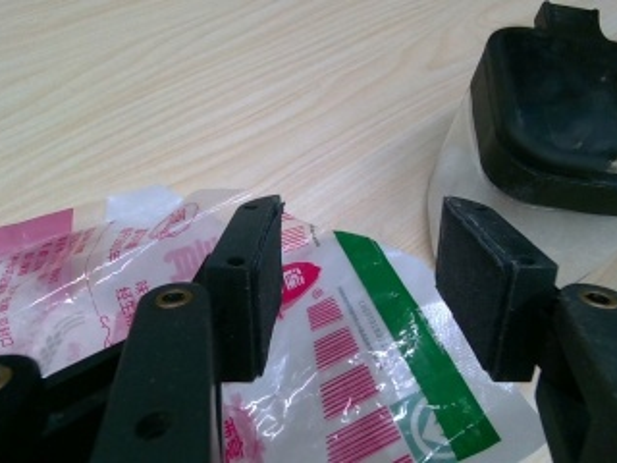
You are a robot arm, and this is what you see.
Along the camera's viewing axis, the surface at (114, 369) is 7.1 centimeters out.
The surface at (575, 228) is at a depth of 15.0 centimeters.
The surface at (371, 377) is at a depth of 12.0 centimeters.
